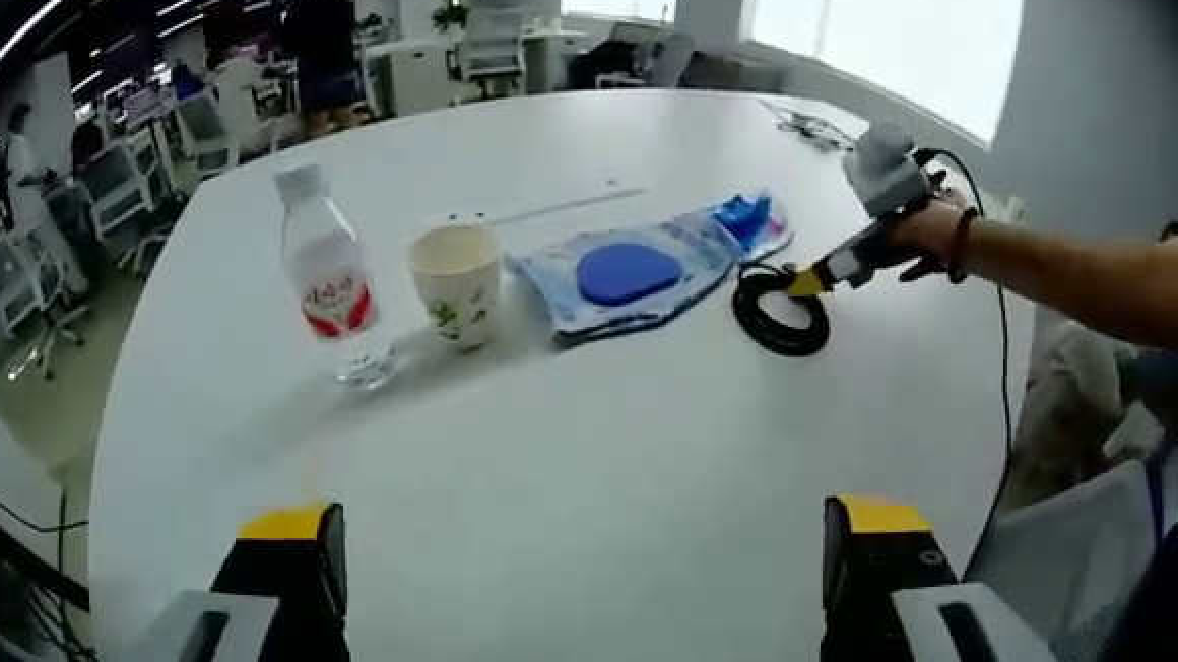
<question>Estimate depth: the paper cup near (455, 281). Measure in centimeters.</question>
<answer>28 centimeters</answer>
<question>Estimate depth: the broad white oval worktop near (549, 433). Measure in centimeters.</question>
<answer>28 centimeters</answer>
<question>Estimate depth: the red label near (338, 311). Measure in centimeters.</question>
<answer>24 centimeters</answer>
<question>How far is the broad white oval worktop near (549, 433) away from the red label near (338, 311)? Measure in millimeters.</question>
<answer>160 millimeters</answer>
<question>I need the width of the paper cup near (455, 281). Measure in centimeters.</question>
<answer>6 centimeters</answer>
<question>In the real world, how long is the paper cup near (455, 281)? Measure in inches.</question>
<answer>4 inches</answer>
